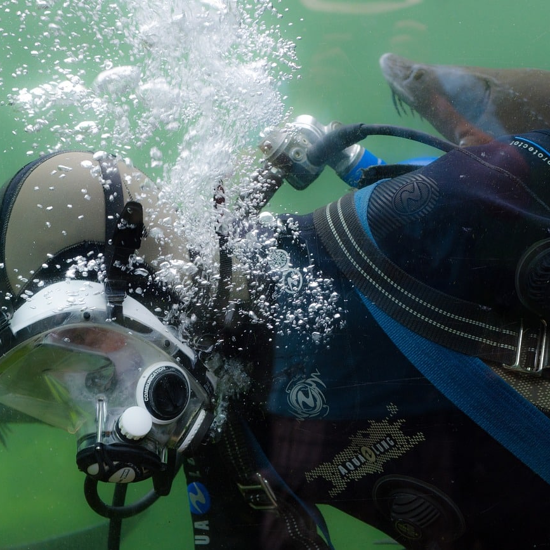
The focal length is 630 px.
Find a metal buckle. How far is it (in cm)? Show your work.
Position in the image: (538, 351)
Edges: (523, 371), (543, 320)
Apparent size = √((543 − 523)² + (371 − 320)²) = 55 px
Real size ≈ 5.3 cm
Distance from the camera = focal length × real size ÷ apparent size = 630 × 5.3 ÷ 55 = 60.7 cm
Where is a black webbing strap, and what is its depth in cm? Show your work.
Position in the image: (427, 299)
Edges: (314, 222), (540, 369)
Apparent size = √((540 − 314)² + (369 − 222)²) = 270 px
Real size ≈ 27.0 cm
Distance from the camera = focal length × real size ÷ apparent size = 630 × 27.0 ÷ 270 = 63.0 cm
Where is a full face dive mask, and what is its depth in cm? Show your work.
Position in the image: (89, 320)
Edges: (33, 164), (147, 502)
Apparent size = √((147 − 33)² + (502 − 164)²) = 357 px
Real size ≈ 36.4 cm
Distance from the camera = focal length × real size ÷ apparent size = 630 × 36.4 ÷ 357 = 64.2 cm
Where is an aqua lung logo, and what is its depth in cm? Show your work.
Position in the image: (366, 453)
Edges: (307, 481), (420, 431)
Apparent size = √((420 − 307)² + (481 − 431)²) = 124 px
Real size ≈ 13.4 cm
Distance from the camera = focal length × real size ÷ apparent size = 630 × 13.4 ÷ 124 = 68.1 cm
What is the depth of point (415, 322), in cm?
63.3
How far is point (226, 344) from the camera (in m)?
0.716
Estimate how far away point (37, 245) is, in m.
0.632
